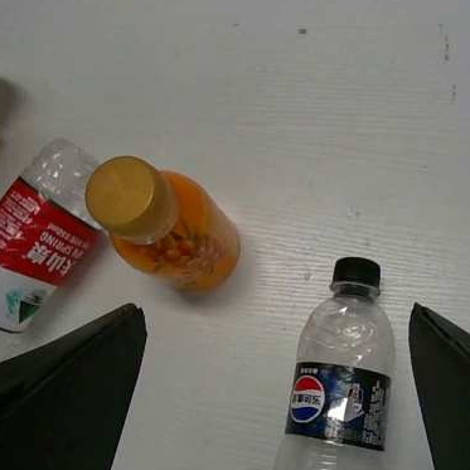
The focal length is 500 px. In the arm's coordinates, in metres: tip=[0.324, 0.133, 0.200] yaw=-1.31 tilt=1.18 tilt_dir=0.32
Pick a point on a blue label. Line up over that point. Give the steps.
Blue label: at (339, 403)
Spot straight below the gripper: (322, 359)
Offset right in the image ≈ 0.010 m
Offset up in the image ≈ -0.024 m
Image right, in the arm's axes = (cos(yaw), sin(yaw)) = (cos(-1.31), sin(-1.31)) = (0.258, -0.966)
Image up, in the arm's axes = (-sin(yaw), cos(yaw)) = (0.966, 0.258)
Move = offset right × image right + offset up × image up = 0.010 × (0.258, -0.966) + (-0.024) × (0.966, 0.258) = (-0.021, -0.016) m
Goal = tip + move = (0.324, 0.133) + (-0.021, -0.016) = (0.303, 0.117) m
Distance to move = √((-0.021)² + (-0.016)²) = 0.026 m
Already lined up (within 0.02 m)? 0.026 ≥ 0.02, so no
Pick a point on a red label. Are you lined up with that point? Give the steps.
Red label: at (28, 236)
Spot straight below the gripper: (322, 359)
Offset right in the image ≈ -0.188 m
Offset up in the image ≈ 0.078 m
Image right, in the arm's axes = (cos(yaw), sin(yaw)) = (cos(-1.31), sin(-1.31)) = (0.258, -0.966)
Image up, in the arm's axes = (-sin(yaw), cos(yaw)) = (0.966, 0.258)
Move = offset right × image right + offset up × image up = -0.188 × (0.258, -0.966) + 0.078 × (0.966, 0.258) = (0.027, 0.202) m
Goal = tip + move = (0.324, 0.133) + (0.027, 0.202) = (0.351, 0.335) m
Distance to move = √(0.027² + 0.202²) = 0.204 m
Lined up (within 0.02 m)? 0.204 ≥ 0.02, so no
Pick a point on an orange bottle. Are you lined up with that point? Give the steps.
Orange bottle: at (165, 227)
Spot straight below the gripper: (322, 359)
Offset right in the image ≈ -0.077 m
Offset up in the image ≈ 0.065 m
Image right, in the arm's axes = (cos(yaw), sin(yaw)) = (cos(-1.31), sin(-1.31)) = (0.258, -0.966)
Image up, in the arm's axes = (-sin(yaw), cos(yaw)) = (0.966, 0.258)
Move = offset right × image right + offset up × image up = -0.077 × (0.258, -0.966) + 0.065 × (0.966, 0.258) = (0.043, 0.091) m
Goal = tip + move = (0.324, 0.133) + (0.043, 0.091) = (0.367, 0.224) m
Distance to move = √(0.043² + 0.091²) = 0.101 m
Lined up (within 0.02 m)? 0.101 ≥ 0.02, so no
